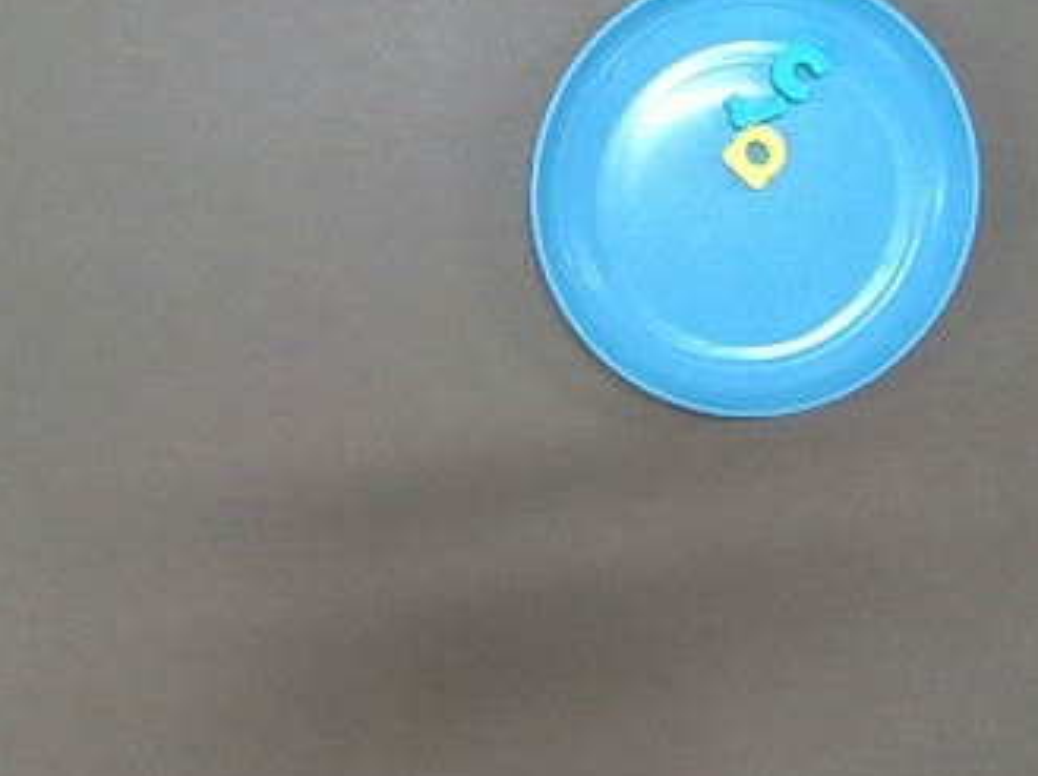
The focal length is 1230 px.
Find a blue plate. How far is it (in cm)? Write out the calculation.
Position in the image: (755, 159)
Edge pixels: (534, 190), (979, 190)
Span in pixels = 979 − 534 = 445 px
True span ≈ 19.6 cm
Distance from the camera = focal length × true span / span in pixels = 1230 × 19.6 / 445 = 54.2 cm
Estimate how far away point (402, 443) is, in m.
0.57
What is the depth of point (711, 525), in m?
0.58
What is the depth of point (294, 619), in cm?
58.7
